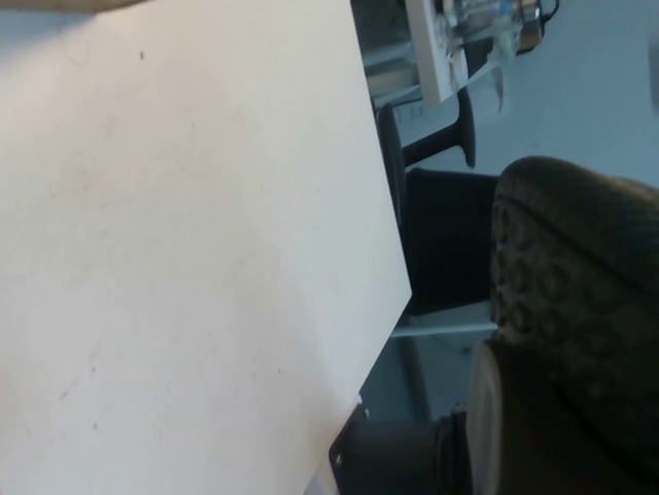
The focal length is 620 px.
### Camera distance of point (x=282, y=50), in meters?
0.524 m, roughly.

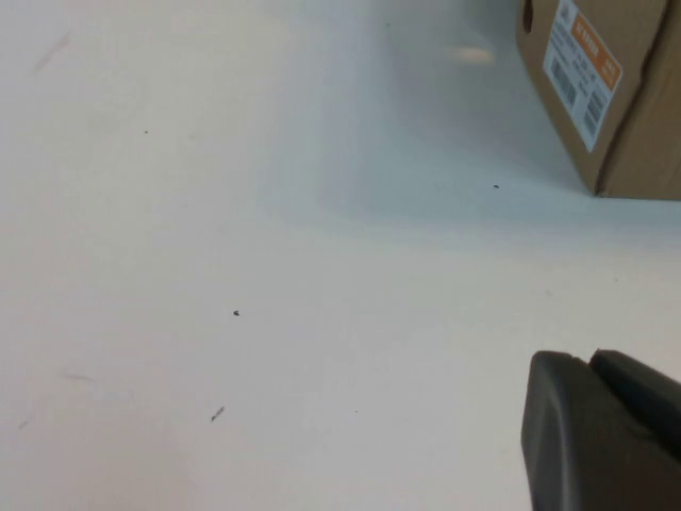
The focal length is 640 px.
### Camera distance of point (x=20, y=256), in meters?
0.302 m, roughly.

